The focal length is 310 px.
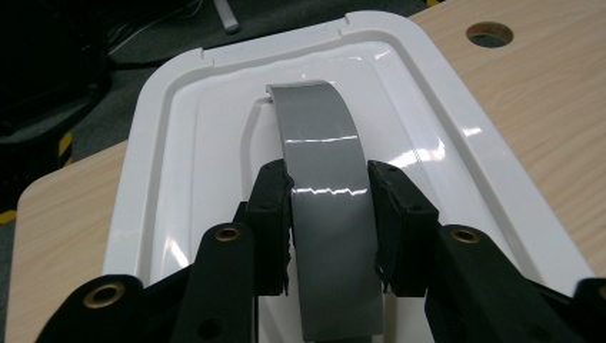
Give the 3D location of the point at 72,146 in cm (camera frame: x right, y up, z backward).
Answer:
(-94.1, 10.3, -125.5)

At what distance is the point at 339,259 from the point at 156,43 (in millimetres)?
1789

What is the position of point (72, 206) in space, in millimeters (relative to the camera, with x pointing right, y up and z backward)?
(-232, -35, -309)

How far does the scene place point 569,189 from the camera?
24.7 centimetres

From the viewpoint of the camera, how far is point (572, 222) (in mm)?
234

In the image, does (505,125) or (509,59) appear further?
(509,59)

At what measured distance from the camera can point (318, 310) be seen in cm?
9.1

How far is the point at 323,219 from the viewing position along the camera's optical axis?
0.307 ft

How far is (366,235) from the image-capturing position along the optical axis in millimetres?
93

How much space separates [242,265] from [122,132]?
4.625ft

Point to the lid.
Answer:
[177, 156]

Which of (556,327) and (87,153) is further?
(87,153)

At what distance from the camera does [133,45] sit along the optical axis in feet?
5.224

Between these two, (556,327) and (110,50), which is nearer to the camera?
(556,327)

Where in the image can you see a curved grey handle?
(325, 135)

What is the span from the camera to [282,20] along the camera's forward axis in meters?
1.507

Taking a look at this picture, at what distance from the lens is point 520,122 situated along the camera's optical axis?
0.287 meters

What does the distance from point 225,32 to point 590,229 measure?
1601 mm

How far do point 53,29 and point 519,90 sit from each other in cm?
153.7
